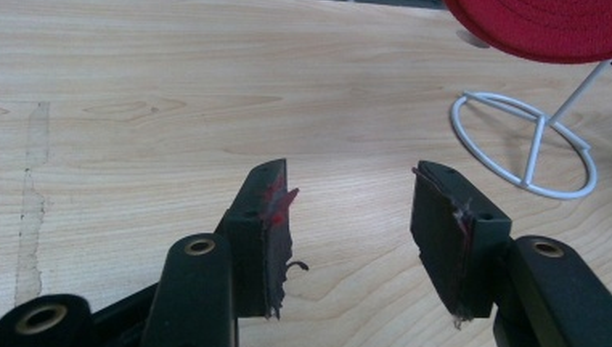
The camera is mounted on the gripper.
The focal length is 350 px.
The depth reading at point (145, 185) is 20 cm.
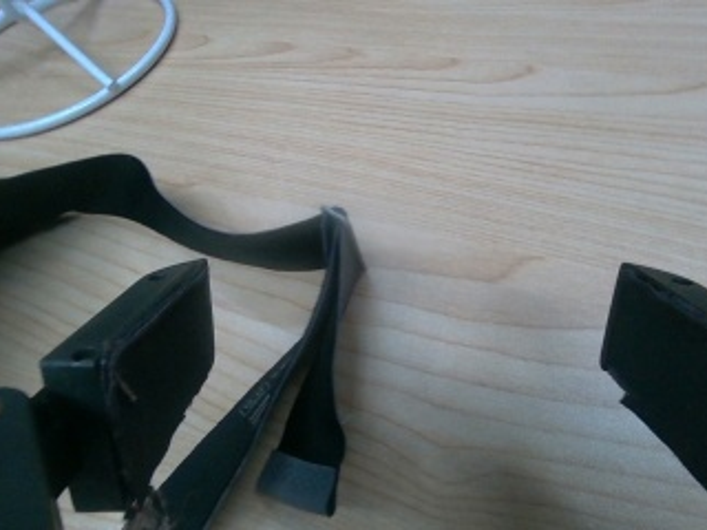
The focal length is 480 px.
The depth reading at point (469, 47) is 22 cm.
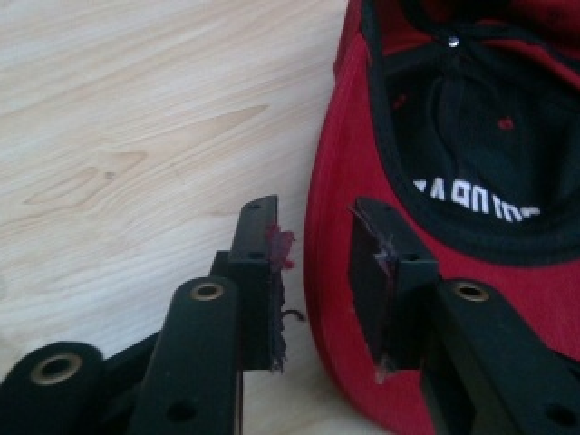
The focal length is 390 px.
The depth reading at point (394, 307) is 8 cm.
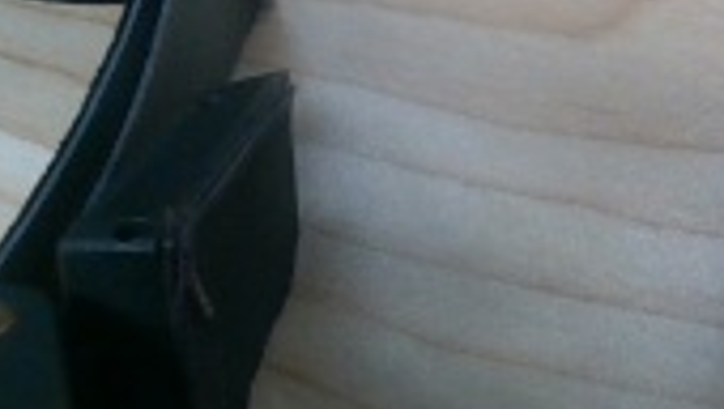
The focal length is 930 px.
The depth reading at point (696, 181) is 11 cm.
